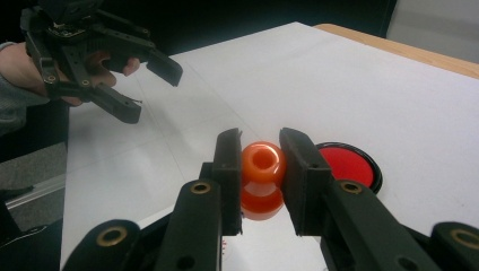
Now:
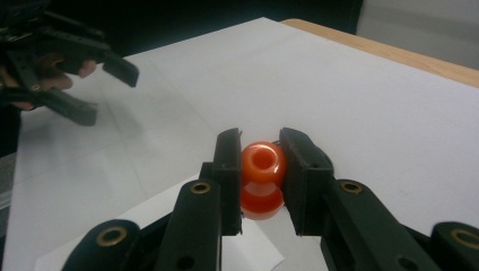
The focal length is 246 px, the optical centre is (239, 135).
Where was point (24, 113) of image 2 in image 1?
[72, 109]
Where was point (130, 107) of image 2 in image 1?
[170, 106]
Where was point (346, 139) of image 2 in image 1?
[391, 145]
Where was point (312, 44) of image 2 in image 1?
[349, 48]
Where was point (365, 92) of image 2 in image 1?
[409, 97]
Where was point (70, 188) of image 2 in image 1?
[118, 180]
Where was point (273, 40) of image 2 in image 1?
[309, 43]
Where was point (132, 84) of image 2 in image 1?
[174, 82]
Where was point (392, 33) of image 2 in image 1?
[427, 38]
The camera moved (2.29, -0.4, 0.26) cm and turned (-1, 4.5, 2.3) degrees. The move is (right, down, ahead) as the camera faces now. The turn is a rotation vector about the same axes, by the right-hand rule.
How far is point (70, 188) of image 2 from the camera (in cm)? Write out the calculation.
Same point in image 1: (118, 180)
Lens distortion: small
With the camera's turn undone = (118, 180) rotated by (1, -4.5, -2.3) degrees = (95, 183)
Disparity in x = 95 - 70 = 25 px
Pixels from centre = 95 - 239 = -144 px
Depth = (focal length · move right - pixels from centre · move ahead) / disparity = (246 · 2.29 - (-144) · 0.26) / 25 = (563.34 - (-37.44)) / 25 = 600.78 / 25 = 24.0 cm
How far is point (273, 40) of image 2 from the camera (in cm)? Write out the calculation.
Same point in image 1: (309, 43)
Lens distortion: small
With the camera's turn undone = (309, 43) rotated by (1, -4.5, -2.3) degrees = (285, 37)
Disparity in x = 285 - 273 = 12 px
Pixels from centre = 285 - 239 = 46 px
Depth = (focal length · move right - pixels from centre · move ahead) / disparity = (246 · 2.29 - 46 · 0.26) / 12 = (563.34 - 11.96) / 12 = 551.38 / 12 = 45.9 cm
